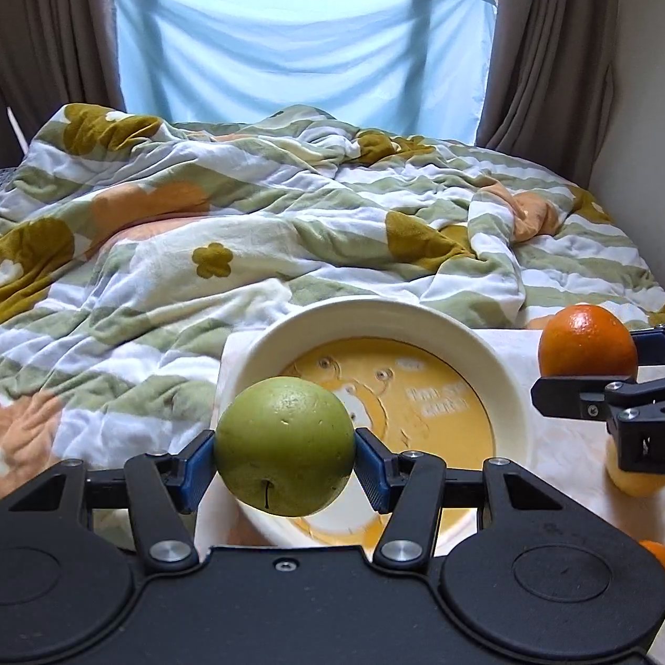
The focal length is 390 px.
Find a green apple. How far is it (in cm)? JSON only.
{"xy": [284, 437], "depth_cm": 12.0}
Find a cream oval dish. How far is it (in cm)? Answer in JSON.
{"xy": [412, 376], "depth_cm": 26.4}
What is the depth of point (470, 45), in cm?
92.8
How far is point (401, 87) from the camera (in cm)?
108.7
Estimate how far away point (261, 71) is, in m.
1.072
